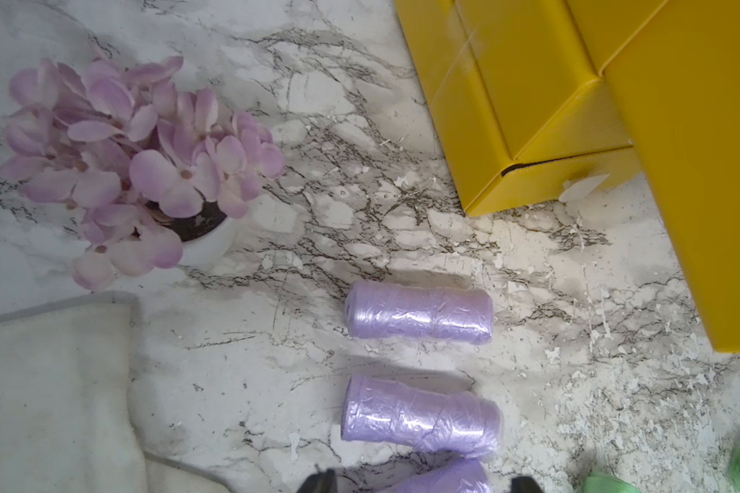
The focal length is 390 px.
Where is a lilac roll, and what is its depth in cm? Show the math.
Position in the image: (389, 412)
Opposite edges: (343, 406), (502, 428)
Span in pixels = sqrt((502 - 343)^2 + (428 - 406)^2) = 161 px
Real span: about 10.0 cm
Depth = focal length * real span / span in pixels = 390 * 10.0 / 161 = 24.2 cm
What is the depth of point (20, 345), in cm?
20.1
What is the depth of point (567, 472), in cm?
28.7
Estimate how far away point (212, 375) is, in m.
0.234
